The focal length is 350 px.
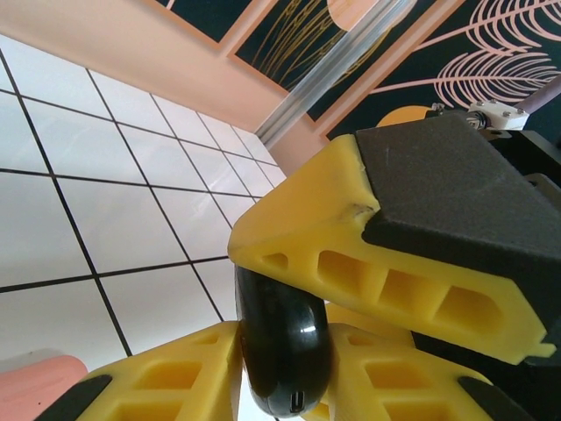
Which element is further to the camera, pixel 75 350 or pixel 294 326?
pixel 75 350

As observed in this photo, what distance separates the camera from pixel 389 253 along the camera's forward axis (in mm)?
61

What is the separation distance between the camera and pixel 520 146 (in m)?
0.097

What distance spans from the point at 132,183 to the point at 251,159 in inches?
12.71

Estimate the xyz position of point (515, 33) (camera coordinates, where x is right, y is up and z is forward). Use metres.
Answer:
(0.420, 0.317, 0.609)

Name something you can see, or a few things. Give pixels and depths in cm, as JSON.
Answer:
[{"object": "glossy black charging case", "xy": [282, 346], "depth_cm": 7.2}]

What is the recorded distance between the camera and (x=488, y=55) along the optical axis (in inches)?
24.76

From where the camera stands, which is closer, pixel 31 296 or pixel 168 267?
pixel 31 296

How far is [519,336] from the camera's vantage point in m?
0.060

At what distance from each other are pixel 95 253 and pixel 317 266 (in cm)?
25.1

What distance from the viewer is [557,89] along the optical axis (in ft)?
0.526

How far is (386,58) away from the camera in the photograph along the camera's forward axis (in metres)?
0.720

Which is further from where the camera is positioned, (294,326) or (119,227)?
(119,227)

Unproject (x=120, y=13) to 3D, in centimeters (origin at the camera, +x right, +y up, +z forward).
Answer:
(-20.4, 25.6, 44.3)

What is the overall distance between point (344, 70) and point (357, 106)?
0.087 meters

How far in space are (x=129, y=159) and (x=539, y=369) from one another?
1.272ft

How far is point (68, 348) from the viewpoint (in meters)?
0.211

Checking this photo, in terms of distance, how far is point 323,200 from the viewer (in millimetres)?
69
